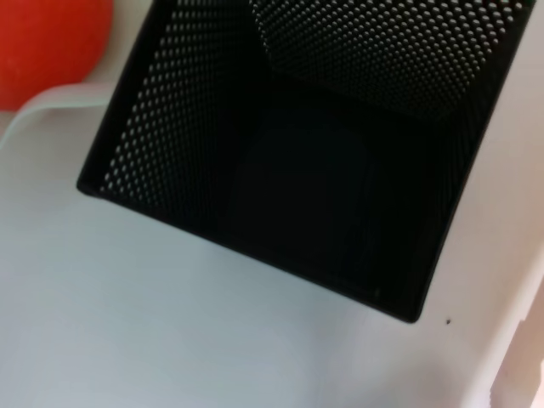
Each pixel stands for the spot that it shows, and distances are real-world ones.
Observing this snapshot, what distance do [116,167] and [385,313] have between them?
2.58 inches

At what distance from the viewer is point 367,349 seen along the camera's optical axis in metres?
0.197

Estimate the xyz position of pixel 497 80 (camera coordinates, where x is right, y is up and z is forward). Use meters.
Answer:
(0.043, 0.024, 0.101)

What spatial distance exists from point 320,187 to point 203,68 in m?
0.081

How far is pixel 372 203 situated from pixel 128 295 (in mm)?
106

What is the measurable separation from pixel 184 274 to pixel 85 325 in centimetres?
4.6

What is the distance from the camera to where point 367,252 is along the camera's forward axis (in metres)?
0.202

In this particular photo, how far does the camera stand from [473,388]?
0.191 metres

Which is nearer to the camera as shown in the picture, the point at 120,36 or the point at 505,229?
the point at 505,229

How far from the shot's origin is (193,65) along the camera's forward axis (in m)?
0.136

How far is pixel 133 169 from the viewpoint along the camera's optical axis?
0.404 feet

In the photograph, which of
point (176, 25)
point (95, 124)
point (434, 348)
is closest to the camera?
point (176, 25)

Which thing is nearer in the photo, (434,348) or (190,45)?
(190,45)

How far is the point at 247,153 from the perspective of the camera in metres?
0.211

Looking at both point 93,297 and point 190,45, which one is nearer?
point 190,45

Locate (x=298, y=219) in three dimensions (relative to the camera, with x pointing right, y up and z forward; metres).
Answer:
(0.009, -0.006, 0.207)

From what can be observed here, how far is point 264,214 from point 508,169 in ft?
0.316

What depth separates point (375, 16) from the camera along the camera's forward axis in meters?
0.142

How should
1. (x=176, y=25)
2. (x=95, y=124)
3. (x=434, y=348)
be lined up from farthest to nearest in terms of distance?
1. (x=95, y=124)
2. (x=434, y=348)
3. (x=176, y=25)

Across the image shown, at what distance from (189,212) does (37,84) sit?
8.4 cm

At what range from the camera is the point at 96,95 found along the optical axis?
0.178 metres

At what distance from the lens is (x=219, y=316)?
20.6 centimetres

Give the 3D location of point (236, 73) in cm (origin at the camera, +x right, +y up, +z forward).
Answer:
(-1.3, 4.3, 16.9)
